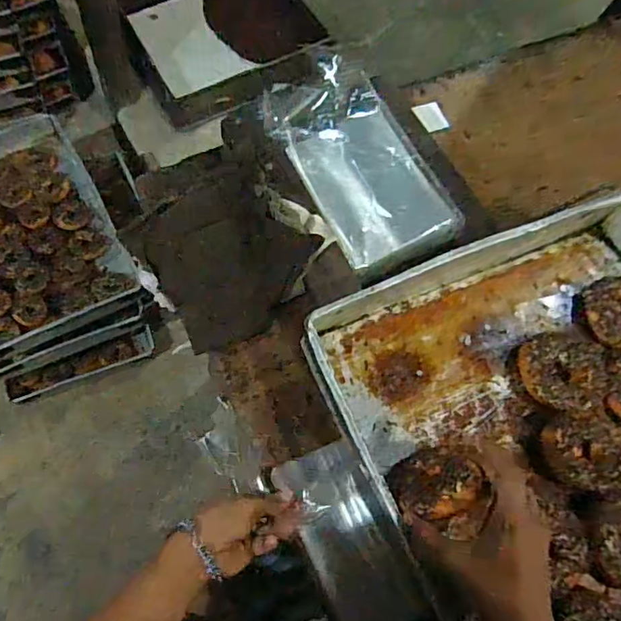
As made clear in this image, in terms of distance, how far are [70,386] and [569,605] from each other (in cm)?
121.7

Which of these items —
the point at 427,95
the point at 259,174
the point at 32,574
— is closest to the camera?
the point at 259,174

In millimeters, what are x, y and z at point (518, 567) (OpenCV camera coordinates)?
(152, 196, 400)

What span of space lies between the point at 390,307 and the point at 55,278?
2.963 ft

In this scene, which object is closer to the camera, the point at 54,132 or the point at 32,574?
the point at 32,574

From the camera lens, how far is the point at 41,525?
48.14 inches

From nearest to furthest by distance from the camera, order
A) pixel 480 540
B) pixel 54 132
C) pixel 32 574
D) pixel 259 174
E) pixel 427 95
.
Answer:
pixel 480 540, pixel 259 174, pixel 427 95, pixel 32 574, pixel 54 132

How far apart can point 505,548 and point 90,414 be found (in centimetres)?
121.1

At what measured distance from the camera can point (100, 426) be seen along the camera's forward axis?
4.427 feet

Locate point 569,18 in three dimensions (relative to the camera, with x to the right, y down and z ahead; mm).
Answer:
(955, -1093, 2325)

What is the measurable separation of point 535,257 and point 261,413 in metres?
0.36

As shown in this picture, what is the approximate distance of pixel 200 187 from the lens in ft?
2.26

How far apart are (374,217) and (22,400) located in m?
1.07

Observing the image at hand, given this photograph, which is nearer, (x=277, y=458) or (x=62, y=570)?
(x=277, y=458)

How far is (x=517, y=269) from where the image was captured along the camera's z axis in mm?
651

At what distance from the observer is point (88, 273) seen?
119.2cm

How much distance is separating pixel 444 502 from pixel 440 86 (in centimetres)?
61.1

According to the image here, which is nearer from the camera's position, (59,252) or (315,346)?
(315,346)

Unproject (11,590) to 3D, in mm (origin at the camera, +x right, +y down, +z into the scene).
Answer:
(-754, 709, 1136)

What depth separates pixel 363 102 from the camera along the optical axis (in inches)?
27.40

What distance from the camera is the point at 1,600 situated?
1118 millimetres

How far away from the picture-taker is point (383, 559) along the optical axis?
1.782ft

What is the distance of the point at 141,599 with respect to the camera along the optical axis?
15.27 inches
